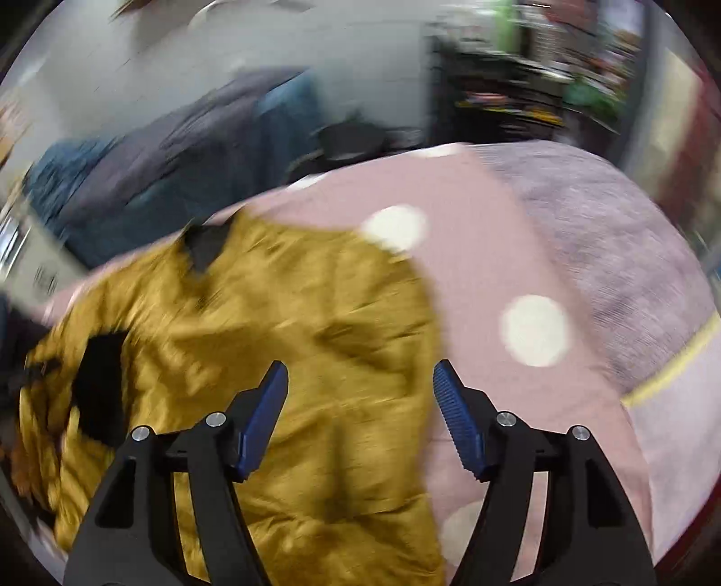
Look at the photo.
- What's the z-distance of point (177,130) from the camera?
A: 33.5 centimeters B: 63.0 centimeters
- B: 63.0 centimeters
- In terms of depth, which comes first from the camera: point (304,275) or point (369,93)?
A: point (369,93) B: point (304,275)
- B: point (304,275)
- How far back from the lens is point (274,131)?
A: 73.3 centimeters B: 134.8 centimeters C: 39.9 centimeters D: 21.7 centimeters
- A: 73.3 centimeters
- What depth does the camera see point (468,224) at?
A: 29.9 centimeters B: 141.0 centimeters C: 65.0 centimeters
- A: 29.9 centimeters
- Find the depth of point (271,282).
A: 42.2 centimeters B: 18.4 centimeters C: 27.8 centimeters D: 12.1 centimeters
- C: 27.8 centimeters
